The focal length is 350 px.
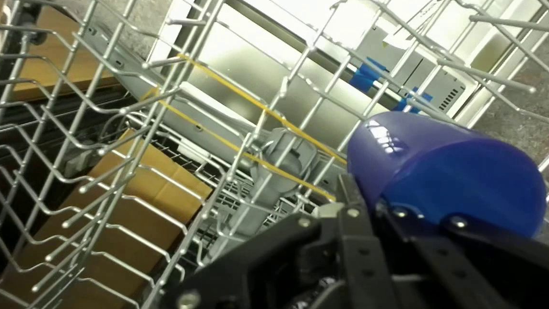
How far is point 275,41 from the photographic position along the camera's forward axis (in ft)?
2.04

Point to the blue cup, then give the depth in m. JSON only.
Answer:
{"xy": [449, 168], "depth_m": 0.124}

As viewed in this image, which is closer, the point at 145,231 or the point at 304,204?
the point at 304,204

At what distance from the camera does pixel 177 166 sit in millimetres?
554

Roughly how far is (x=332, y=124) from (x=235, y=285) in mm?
575

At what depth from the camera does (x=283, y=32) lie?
0.61 meters

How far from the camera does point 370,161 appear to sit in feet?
0.49

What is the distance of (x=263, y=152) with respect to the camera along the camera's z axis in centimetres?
31.5

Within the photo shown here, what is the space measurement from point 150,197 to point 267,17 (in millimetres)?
352

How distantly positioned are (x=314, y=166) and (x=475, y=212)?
202mm

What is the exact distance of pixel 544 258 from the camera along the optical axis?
0.10m

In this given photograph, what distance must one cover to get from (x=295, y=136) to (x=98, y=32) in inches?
8.51

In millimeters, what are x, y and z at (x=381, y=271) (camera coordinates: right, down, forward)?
(27, 30, 89)

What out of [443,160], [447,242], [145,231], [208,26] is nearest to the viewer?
[447,242]

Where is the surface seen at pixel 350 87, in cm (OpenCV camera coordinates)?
(14.4, -12.7, 65.9)

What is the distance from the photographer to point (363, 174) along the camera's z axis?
0.15 m

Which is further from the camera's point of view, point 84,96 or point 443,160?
point 84,96

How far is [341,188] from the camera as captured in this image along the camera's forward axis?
154 mm
